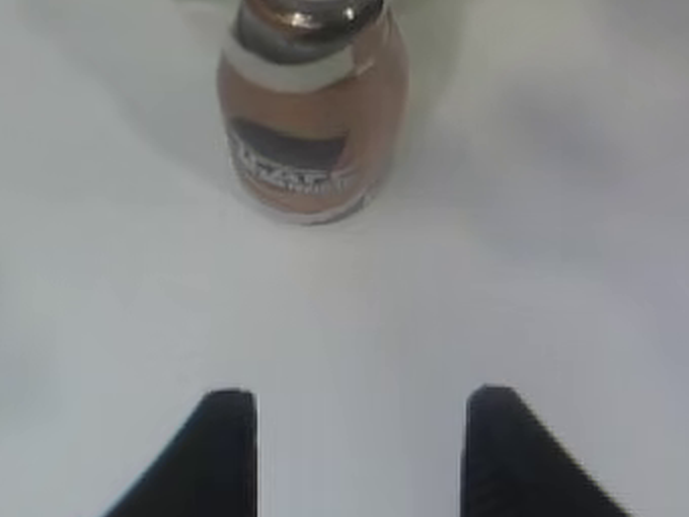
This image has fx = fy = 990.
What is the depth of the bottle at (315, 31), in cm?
25.9
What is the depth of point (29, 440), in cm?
33.8
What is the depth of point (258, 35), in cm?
24.7
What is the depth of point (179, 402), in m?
0.34
